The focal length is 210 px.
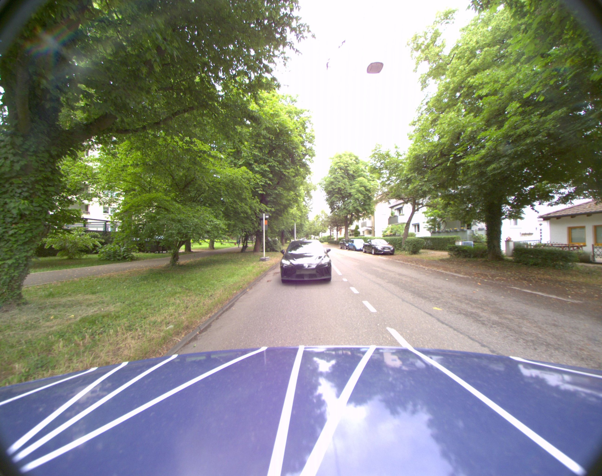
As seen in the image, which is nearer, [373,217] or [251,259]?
[251,259]

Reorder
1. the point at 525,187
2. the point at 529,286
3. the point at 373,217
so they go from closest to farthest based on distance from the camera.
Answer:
1. the point at 529,286
2. the point at 525,187
3. the point at 373,217

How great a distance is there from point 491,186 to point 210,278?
1165 centimetres

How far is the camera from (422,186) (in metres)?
9.96

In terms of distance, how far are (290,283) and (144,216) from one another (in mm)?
4995

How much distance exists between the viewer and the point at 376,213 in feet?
142

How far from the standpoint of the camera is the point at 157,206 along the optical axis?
7253mm

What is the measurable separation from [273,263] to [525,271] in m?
11.9

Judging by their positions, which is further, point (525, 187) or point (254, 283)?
point (525, 187)

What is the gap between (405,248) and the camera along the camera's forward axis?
61.3 feet

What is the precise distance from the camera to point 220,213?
1029cm

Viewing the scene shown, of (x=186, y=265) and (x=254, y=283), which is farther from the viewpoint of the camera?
(x=186, y=265)

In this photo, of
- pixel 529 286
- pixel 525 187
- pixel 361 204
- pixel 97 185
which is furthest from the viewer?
pixel 361 204

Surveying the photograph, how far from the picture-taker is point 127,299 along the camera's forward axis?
195 inches

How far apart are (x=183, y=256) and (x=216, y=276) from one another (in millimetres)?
10920

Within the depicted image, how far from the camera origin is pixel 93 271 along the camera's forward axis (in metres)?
9.36

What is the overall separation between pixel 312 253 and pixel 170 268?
693 cm

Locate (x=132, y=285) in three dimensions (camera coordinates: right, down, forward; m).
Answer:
(-5.25, 1.41, 6.56)

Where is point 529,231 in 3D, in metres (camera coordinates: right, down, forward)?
(19.70, -0.79, 18.32)

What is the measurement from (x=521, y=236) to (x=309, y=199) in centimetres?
3732

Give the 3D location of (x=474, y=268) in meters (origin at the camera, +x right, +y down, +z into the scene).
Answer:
(8.64, 1.40, 10.63)

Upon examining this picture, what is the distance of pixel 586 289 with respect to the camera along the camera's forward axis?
21.2ft

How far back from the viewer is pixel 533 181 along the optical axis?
9.73 meters
